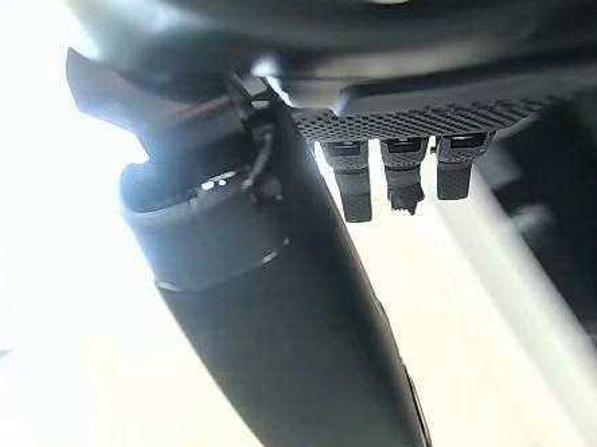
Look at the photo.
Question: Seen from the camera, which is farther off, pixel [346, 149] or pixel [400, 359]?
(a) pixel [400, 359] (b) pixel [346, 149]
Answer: b

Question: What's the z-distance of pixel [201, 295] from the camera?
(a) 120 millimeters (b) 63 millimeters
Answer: b

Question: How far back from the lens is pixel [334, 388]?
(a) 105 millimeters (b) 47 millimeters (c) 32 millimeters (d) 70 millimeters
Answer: d

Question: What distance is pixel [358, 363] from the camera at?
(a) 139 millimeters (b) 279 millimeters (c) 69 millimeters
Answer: c

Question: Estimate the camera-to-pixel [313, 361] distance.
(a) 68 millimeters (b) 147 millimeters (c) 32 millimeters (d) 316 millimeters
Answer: a

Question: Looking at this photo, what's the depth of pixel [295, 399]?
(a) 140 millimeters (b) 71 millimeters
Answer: b

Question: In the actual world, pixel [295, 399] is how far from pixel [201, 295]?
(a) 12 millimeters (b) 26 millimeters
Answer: b

